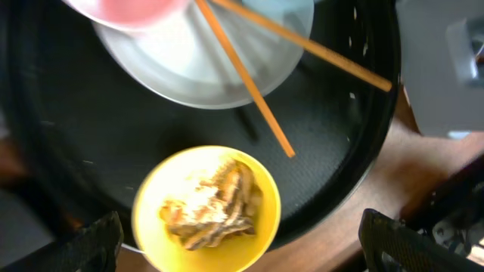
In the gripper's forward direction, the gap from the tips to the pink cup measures 7.8 centimetres.
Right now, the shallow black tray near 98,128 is 18.1 centimetres from the gripper tips.
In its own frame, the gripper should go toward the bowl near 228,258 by 1.2 centimetres left and 12.4 centimetres down.
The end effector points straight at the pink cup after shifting 6.2 centimetres left and 7.3 centimetres up.
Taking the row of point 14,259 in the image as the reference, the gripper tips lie above it.
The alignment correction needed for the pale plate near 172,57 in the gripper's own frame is 6.3 centimetres left and 3.9 centimetres up.
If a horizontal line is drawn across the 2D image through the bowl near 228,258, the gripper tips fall above it.
